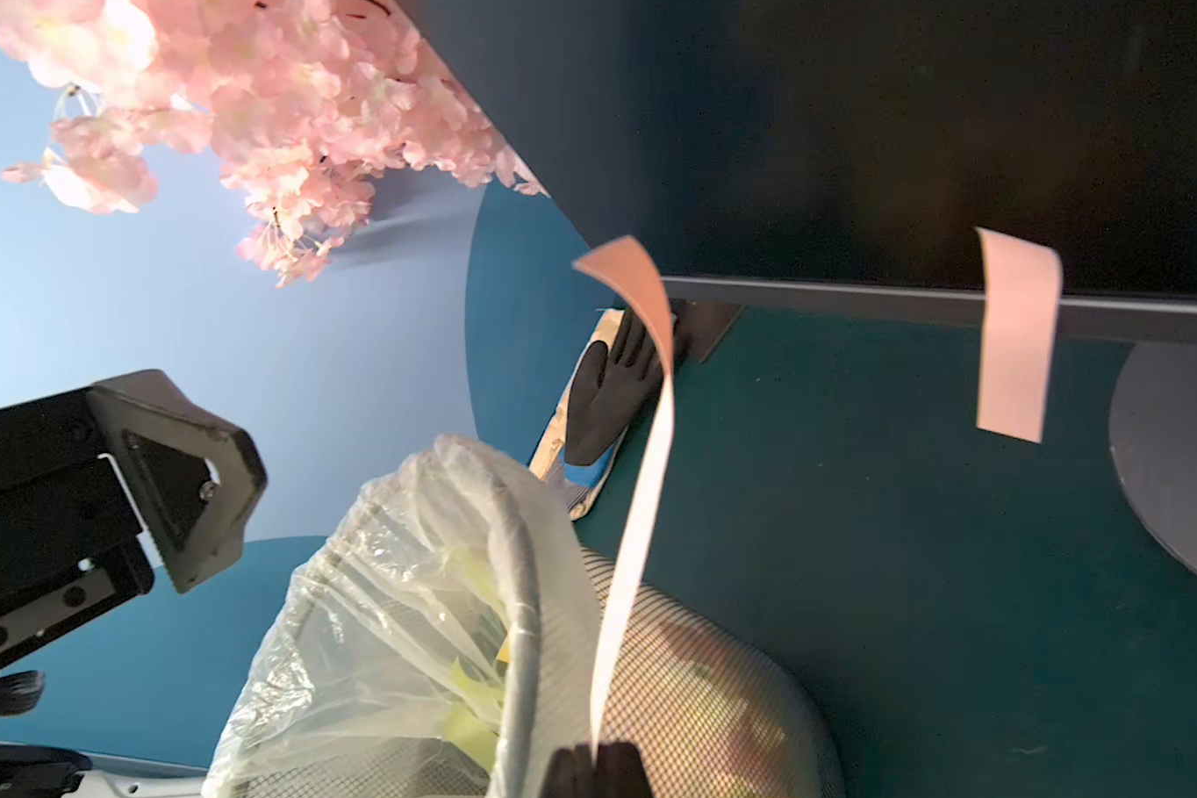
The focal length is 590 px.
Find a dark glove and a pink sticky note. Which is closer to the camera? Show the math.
Dark glove: at (620, 376), depth ≈ 64.6 cm
Pink sticky note: at (1023, 266), depth ≈ 17.8 cm
Comparison: 17.8 < 64.6
Closer to the camera: pink sticky note
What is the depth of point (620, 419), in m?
0.625
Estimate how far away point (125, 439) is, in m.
0.187
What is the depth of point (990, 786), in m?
0.303
